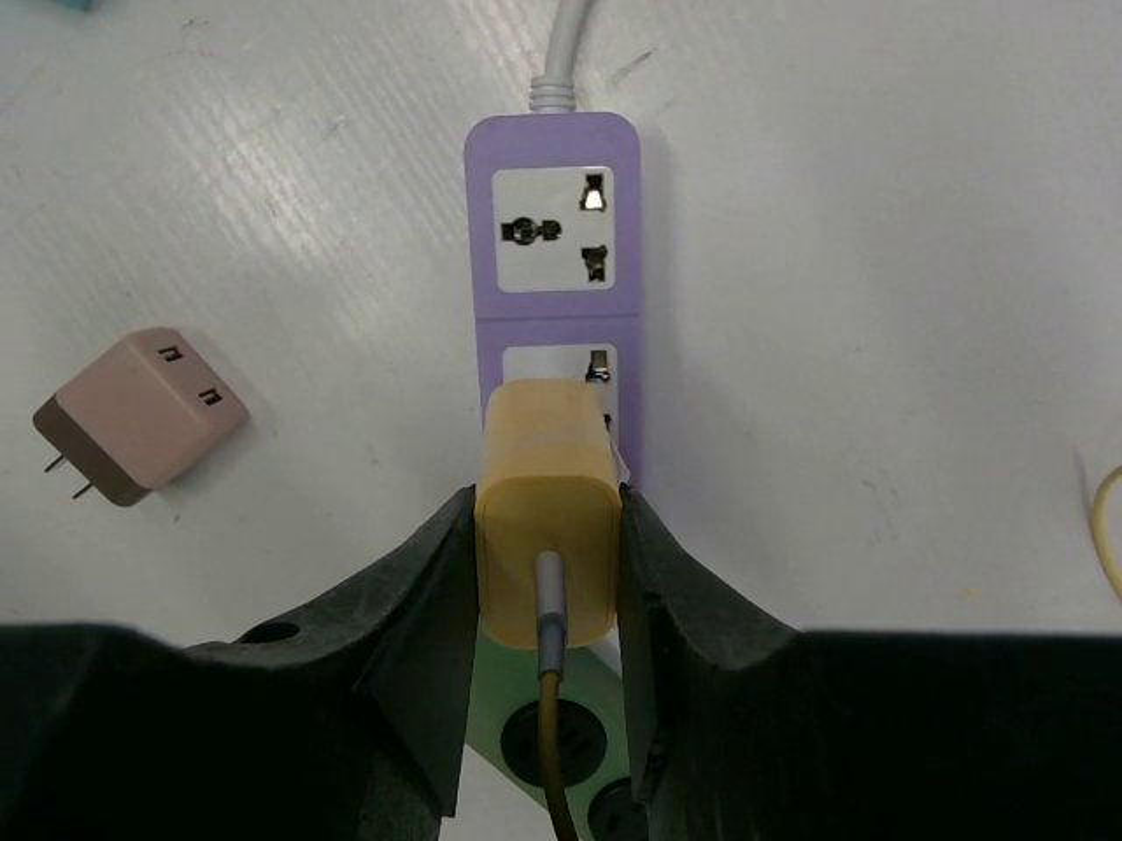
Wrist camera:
From this photo, how wide is the brown two-pin plug @ column 149, row 407 in m? Leave out the unit.
0.050
The yellow plug @ column 547, row 494 or the brown two-pin plug @ column 149, row 407: which one is nearer the camera?
yellow plug
